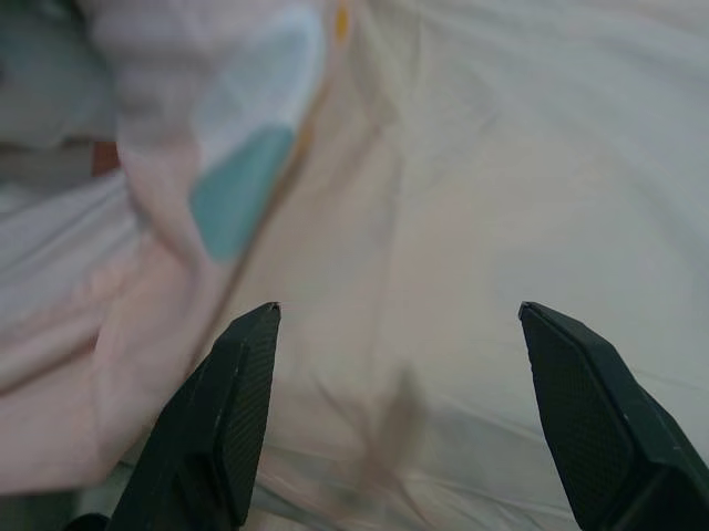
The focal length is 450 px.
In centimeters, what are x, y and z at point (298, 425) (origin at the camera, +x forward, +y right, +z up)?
(19.0, -2.4, -6.9)

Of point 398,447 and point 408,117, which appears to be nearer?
point 398,447

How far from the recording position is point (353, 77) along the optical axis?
0.333 m

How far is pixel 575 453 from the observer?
0.082 m

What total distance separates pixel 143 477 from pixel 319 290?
0.151 meters

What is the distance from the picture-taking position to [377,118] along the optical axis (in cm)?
29.9

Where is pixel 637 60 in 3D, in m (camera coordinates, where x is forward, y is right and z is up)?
(0.325, 0.204, 0.146)

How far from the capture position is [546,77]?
317mm

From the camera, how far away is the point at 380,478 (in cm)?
19.2

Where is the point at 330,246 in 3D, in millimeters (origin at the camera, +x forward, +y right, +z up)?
(229, -13, 8)

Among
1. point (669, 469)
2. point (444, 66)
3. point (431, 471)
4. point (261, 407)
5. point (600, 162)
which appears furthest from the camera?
point (444, 66)

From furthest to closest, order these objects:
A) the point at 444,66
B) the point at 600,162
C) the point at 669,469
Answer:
1. the point at 444,66
2. the point at 600,162
3. the point at 669,469

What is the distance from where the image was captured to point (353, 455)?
19.1cm

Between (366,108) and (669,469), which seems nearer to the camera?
(669,469)

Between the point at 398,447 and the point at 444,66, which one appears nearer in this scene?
the point at 398,447

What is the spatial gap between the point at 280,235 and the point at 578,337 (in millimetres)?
172

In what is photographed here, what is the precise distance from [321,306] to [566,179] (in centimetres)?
15.5

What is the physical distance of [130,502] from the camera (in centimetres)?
6.1

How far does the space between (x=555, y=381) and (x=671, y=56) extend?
34.6 centimetres

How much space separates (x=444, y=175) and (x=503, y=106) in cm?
8.1

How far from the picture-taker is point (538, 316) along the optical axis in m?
0.100

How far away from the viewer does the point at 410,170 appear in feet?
0.865

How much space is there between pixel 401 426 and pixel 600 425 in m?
0.121
